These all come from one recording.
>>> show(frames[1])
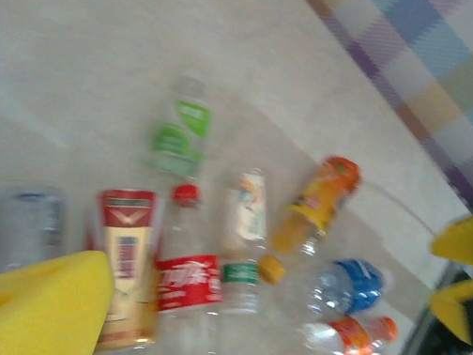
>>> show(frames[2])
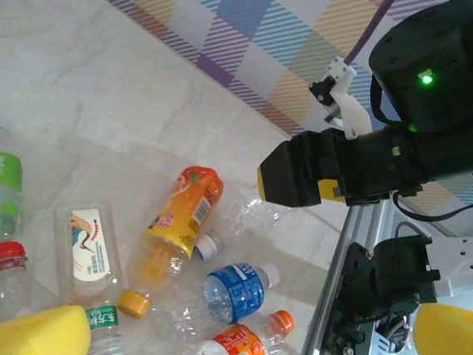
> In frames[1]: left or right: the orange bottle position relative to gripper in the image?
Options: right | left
right
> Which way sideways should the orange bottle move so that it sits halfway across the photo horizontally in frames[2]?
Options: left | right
right
